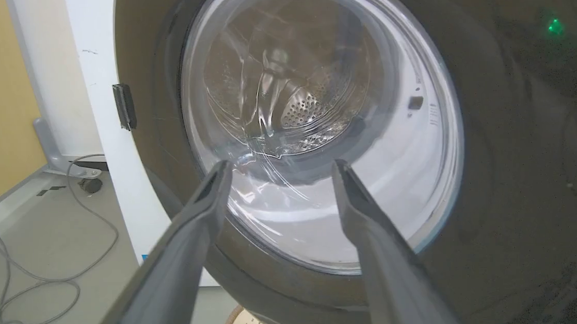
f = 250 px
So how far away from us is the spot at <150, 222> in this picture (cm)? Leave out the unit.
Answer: 47.8
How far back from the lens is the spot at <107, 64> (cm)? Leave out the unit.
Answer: 33.0
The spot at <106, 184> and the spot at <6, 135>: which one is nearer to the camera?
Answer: spot at <6, 135>
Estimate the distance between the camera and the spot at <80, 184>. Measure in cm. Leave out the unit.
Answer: 87.5
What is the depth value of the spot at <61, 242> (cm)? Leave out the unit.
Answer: 70.6
